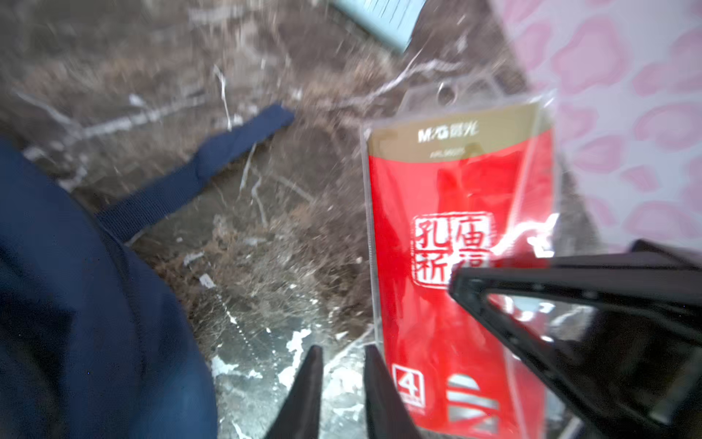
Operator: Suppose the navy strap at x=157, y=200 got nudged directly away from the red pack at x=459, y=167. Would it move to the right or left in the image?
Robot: left
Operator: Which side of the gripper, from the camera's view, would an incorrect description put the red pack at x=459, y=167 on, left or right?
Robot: left
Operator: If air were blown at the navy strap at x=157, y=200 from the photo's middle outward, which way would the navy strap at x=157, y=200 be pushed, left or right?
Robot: left
